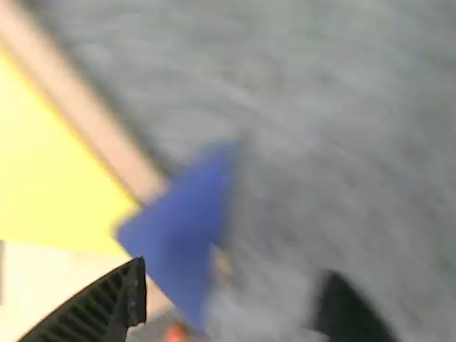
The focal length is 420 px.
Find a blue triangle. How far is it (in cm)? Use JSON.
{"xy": [175, 230], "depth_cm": 13.7}
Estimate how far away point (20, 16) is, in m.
0.118
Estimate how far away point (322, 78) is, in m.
0.132
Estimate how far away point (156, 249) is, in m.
0.140
